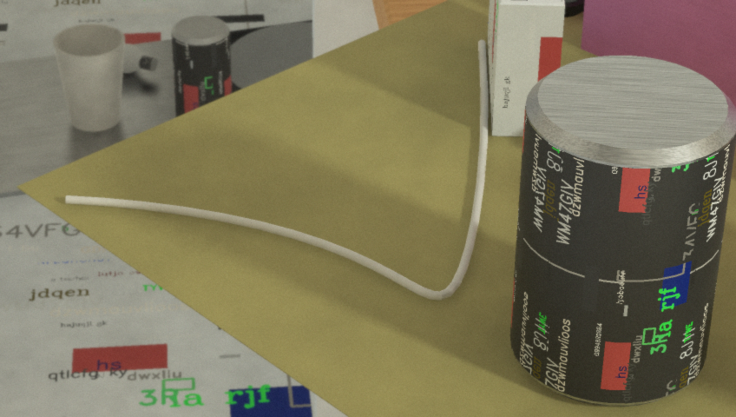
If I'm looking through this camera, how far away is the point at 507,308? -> Roughly 73.2 centimetres.
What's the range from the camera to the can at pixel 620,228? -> Roughly 63.4 centimetres.
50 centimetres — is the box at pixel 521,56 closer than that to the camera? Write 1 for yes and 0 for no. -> 0
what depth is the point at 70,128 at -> Roughly 216.0 centimetres.
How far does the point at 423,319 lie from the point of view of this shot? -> Roughly 72.5 centimetres.
